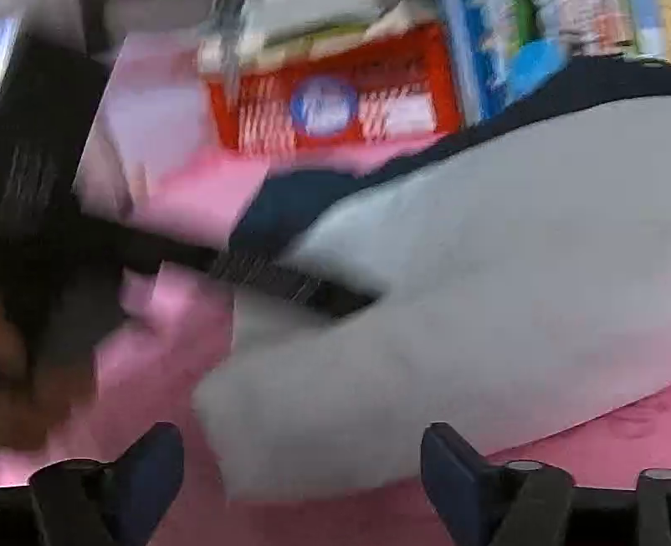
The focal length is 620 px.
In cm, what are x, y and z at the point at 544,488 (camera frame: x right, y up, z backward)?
(3.3, -3.4, -9.0)

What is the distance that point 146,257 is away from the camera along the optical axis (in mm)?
222

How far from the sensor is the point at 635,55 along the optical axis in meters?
0.63

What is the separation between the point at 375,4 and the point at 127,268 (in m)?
0.54

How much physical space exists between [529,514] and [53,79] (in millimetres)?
194

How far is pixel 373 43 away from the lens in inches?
29.38

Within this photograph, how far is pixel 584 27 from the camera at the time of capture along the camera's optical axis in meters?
0.64

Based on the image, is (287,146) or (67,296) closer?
(67,296)

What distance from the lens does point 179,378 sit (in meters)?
0.27

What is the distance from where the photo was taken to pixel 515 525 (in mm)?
79

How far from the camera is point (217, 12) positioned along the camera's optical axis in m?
0.92

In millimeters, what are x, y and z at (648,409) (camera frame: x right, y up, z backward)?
(99, -42, -175)

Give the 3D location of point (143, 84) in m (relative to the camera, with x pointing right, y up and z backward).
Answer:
(-0.263, 0.261, -0.808)

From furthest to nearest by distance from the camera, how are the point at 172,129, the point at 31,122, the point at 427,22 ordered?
the point at 172,129 → the point at 427,22 → the point at 31,122

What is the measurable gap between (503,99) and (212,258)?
574 millimetres

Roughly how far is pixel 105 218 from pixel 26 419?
82mm

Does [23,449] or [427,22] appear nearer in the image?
[23,449]

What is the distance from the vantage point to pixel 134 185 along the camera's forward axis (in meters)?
0.80

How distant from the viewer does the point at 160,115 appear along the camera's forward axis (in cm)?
83.4

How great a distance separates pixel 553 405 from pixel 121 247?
15.7 centimetres

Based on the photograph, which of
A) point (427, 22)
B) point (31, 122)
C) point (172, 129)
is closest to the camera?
point (31, 122)

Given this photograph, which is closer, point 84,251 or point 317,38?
point 84,251

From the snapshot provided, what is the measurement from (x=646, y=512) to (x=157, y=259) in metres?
0.19
